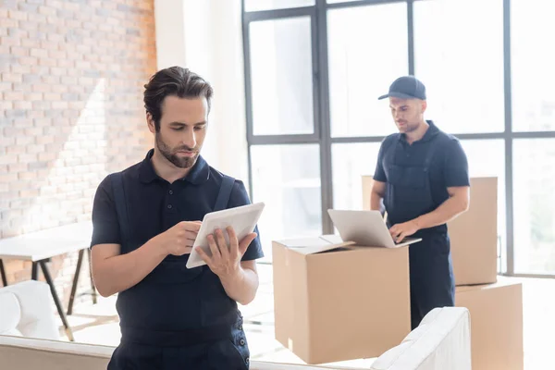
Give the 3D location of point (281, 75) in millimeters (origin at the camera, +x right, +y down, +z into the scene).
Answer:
(38, -1006, 6246)

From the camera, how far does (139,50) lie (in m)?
5.82

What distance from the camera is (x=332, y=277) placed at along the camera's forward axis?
107 inches

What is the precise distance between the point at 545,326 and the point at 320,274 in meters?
2.25

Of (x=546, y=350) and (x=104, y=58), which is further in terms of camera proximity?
(x=104, y=58)

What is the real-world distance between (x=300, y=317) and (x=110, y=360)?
4.50ft

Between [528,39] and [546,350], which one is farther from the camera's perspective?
[528,39]

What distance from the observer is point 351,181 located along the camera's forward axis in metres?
6.10

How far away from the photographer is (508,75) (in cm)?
551

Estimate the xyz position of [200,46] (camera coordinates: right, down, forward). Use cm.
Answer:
(-68, -123, 603)

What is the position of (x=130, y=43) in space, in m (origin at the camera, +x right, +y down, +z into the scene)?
(-1.23, -1.19, 5.70)

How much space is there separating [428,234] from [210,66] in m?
3.75

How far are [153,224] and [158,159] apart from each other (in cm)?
14

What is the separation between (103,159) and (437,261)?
3305 mm

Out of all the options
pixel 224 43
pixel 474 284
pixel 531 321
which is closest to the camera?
pixel 474 284

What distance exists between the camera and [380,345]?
277 centimetres

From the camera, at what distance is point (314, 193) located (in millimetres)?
6254

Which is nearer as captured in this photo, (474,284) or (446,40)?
(474,284)

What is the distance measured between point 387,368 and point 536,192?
4.54 metres

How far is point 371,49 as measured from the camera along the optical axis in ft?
19.5

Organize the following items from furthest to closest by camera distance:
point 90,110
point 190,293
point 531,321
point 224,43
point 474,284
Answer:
point 224,43
point 90,110
point 531,321
point 474,284
point 190,293

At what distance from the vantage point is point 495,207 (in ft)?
10.7

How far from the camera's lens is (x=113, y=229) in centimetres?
142
